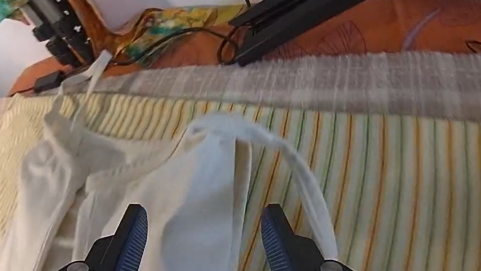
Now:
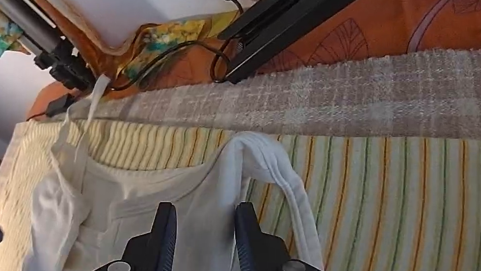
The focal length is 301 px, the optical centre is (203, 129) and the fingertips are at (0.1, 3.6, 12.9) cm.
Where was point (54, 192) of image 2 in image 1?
[47, 159]
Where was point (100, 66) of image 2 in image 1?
[99, 45]
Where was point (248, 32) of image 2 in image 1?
[258, 22]
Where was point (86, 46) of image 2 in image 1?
[89, 22]
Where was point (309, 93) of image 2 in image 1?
[314, 77]
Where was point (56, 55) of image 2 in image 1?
[60, 26]
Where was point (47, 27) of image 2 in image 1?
out of view
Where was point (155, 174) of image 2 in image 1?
[160, 144]
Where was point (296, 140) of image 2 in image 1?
[304, 114]
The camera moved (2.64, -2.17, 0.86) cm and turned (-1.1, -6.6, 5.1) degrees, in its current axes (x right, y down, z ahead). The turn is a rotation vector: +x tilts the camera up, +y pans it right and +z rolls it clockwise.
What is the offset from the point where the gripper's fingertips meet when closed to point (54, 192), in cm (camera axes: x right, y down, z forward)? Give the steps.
In image 1: (47, 159)
Lens distortion: noticeable, but triangulation still works here
Without the rotation = (47, 159) rotated by (1.1, 6.6, -5.1) degrees = (92, 163)
Disparity in x = 92 − 54 = 38 px
Pixels from centre = 92 − 203 = -111 px
Depth = (focal length × move right − pixels from centre × move ahead) ÷ disparity = (301 × 2.64 − (-111) × 0.86) ÷ 38 = (794.64 − (-95.46)) ÷ 38 = 890.1 ÷ 38 = 23.4 cm
Right of the camera ≈ -12.9 cm
Down from the camera ≈ 5.5 cm
From the fingertips = (right, down, depth) − fingertips = (-12.9, 5.5, 23.4) − (0.1, 3.6, 12.9) = (-13.0, 1.9, 10.5) cm
If I closed now, would that point be between the fingertips? no
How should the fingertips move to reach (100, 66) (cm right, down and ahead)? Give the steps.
In image 1: (99, 45)
Lens distortion: small
Without the rotation = (99, 45) rotated by (1.1, 6.6, -5.1) degrees = (129, 49)
Disparity in x = 129 − 100 = 29 px
Pixels from centre = 129 − 203 = -74 px
Depth = (focal length × move right − pixels from centre × move ahead) ÷ disparity = (301 × 2.64 − (-74) × 0.86) ÷ 29 = (794.64 − (-63.64)) ÷ 29 = 858.28 ÷ 29 = 29.6 cm
Right of the camera ≈ -10.7 cm
Down from the camera ≈ -6.5 cm
From the fingertips = (right, down, depth) − fingertips = (-10.7, -6.5, 29.6) − (0.1, 3.6, 12.9) = (-10.8, -10.1, 16.7) cm
If I closed now, would that point be between the fingertips? no
